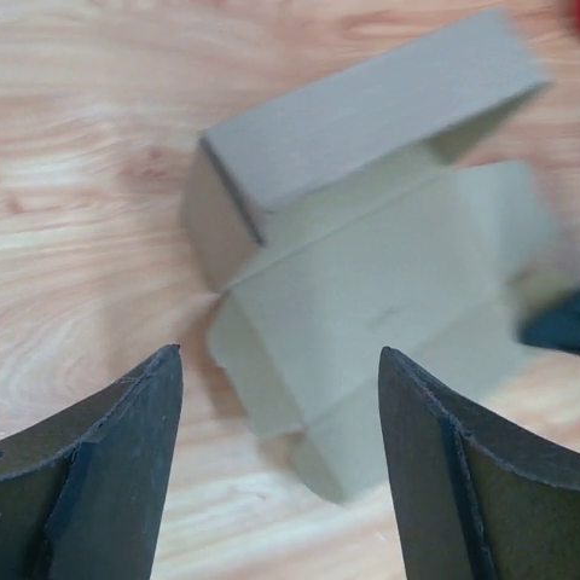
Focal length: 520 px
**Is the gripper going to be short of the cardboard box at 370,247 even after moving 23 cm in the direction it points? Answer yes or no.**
No

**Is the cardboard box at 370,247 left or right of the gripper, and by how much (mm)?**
About 55 mm to the right, I think.

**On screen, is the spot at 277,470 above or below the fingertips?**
The spot at 277,470 appears below the fingertips in the picture.

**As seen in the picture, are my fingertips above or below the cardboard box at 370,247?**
In the picture, the fingertips are below the cardboard box at 370,247.

